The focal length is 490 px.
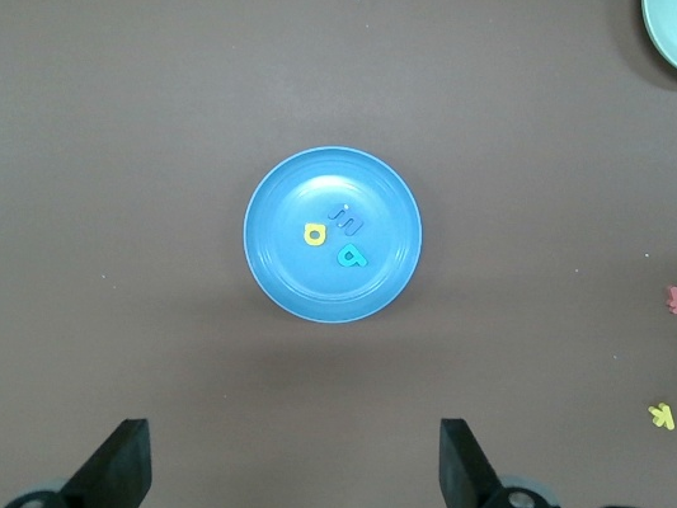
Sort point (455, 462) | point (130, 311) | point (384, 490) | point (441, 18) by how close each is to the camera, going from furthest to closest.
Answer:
point (384, 490) > point (130, 311) > point (441, 18) > point (455, 462)

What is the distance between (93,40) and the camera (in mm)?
532

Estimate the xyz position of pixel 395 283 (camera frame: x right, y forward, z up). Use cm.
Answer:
(6.4, 55.8, -3.3)

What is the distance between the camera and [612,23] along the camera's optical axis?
544 millimetres

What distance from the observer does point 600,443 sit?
0.613 metres

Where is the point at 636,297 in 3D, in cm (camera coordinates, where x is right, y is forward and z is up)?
(35.4, 58.8, -5.2)

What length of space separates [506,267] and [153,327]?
42.1 centimetres

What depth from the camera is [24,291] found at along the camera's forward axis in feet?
1.867

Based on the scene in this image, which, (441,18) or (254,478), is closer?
(441,18)

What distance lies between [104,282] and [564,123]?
1.839 feet

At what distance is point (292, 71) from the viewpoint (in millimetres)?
543

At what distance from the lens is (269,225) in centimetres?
55.2

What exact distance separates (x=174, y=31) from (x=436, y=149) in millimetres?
320

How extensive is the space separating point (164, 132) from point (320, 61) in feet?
0.633

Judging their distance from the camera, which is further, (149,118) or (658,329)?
(658,329)

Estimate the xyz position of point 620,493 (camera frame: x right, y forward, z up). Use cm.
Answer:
(35.1, 62.2, -29.8)

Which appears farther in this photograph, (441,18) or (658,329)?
(658,329)

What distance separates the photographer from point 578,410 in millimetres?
606

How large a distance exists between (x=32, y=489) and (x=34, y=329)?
20.5 cm

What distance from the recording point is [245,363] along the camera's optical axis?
0.587 m

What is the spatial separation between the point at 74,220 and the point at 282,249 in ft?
0.802

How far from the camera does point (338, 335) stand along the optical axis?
0.585 meters

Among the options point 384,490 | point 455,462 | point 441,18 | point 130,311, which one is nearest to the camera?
point 455,462
